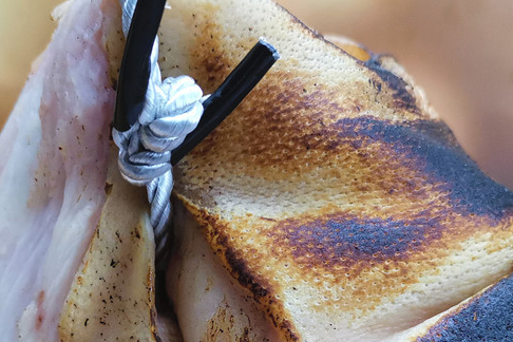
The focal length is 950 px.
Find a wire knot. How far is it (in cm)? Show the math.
Pixel: (158, 129)
Endpoints: (127, 181), (190, 77)
Span in the image = √((190 − 127)² + (181 − 77)²) = 122 px
Physical span ≈ 1.9 cm
Depth = focal length × physical span ÷ span in the image = 950 × 1.9 ÷ 122 = 14.8 cm
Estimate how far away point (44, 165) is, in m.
0.17
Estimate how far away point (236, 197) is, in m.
0.16
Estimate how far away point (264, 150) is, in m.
0.16
